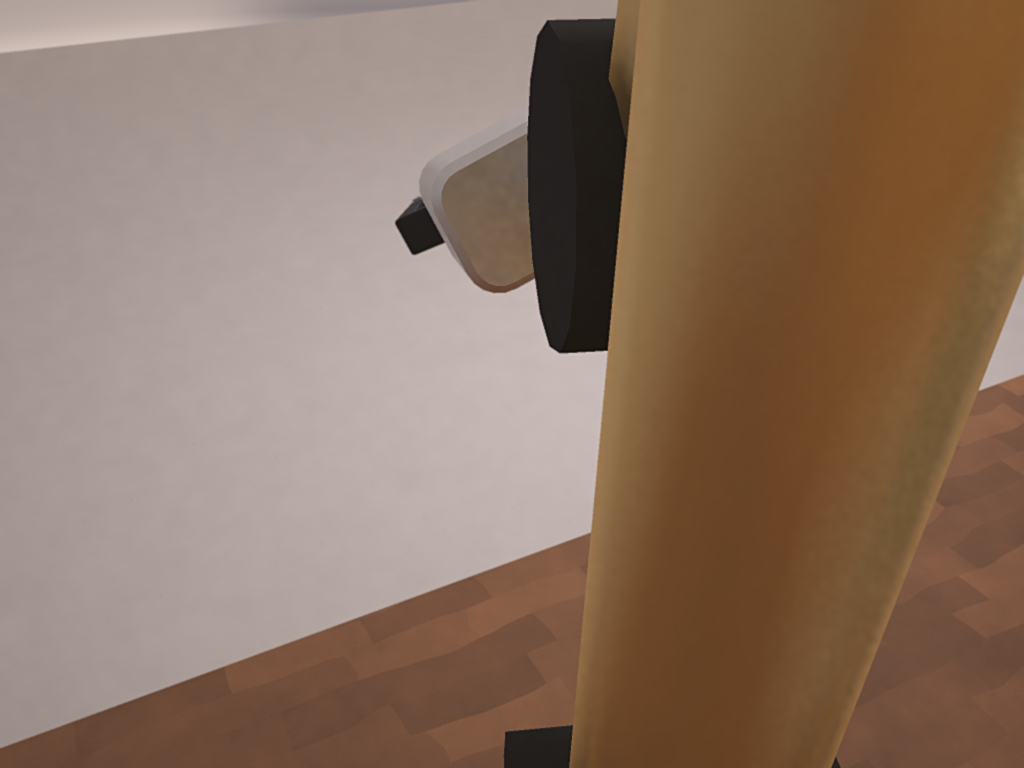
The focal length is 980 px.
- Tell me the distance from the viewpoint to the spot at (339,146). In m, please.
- about 3.01 m
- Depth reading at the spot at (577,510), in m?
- about 1.60 m
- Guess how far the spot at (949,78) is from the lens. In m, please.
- about 0.12 m
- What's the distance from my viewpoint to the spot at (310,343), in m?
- about 2.03 m
